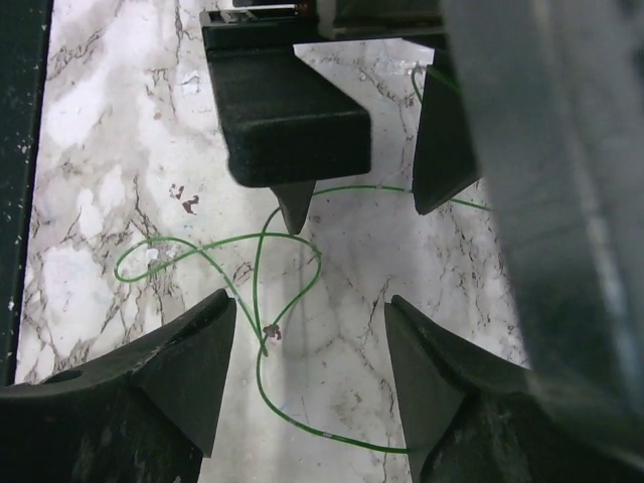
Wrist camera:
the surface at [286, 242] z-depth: 202 mm
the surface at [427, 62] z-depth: 204 mm
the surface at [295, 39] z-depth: 96 mm
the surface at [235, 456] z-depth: 194 mm
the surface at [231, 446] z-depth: 195 mm
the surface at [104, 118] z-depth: 219 mm
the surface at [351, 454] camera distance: 189 mm
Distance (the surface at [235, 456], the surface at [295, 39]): 187 mm
